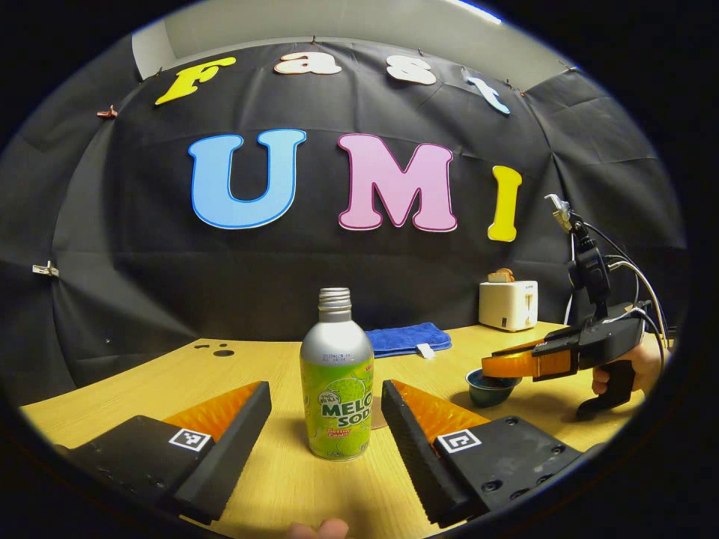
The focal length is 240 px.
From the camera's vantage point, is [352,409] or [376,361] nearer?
[352,409]

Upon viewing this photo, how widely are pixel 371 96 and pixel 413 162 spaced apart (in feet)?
0.975

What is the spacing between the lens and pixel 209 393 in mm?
272

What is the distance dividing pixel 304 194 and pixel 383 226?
225 mm

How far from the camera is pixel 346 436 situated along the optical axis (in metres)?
0.156

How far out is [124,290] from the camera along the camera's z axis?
16.88 inches

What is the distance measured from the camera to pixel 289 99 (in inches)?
20.45

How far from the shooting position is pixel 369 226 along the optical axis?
1.985ft

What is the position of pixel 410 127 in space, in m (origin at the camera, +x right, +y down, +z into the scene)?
(0.179, -0.506, 0.624)

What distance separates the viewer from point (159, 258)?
1.561ft

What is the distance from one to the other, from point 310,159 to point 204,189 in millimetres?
293

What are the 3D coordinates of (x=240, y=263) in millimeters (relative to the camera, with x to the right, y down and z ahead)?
(-295, -19, 545)

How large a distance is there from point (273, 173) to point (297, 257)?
0.842ft

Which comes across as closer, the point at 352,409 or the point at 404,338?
the point at 352,409

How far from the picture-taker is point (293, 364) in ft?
1.468

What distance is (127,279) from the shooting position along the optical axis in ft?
1.430

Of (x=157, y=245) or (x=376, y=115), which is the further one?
(x=376, y=115)

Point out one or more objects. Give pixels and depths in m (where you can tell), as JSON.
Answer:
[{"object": "teal teacup", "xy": [492, 388]}, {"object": "green label", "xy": [336, 374], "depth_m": 0.157}, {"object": "wooden table", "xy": [269, 479]}]
